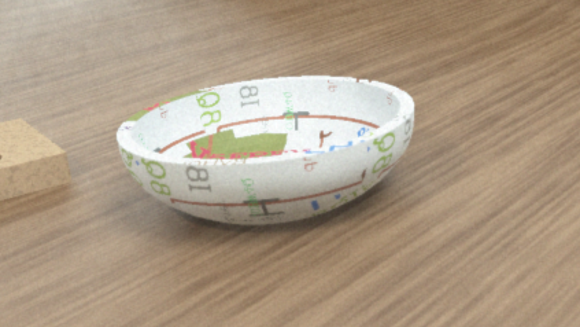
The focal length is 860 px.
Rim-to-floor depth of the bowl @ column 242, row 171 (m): 0.020
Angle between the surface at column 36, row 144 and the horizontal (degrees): 0
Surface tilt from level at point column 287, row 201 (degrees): 55
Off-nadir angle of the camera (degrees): 71
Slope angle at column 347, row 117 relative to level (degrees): 59
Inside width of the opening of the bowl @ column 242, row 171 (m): 0.087
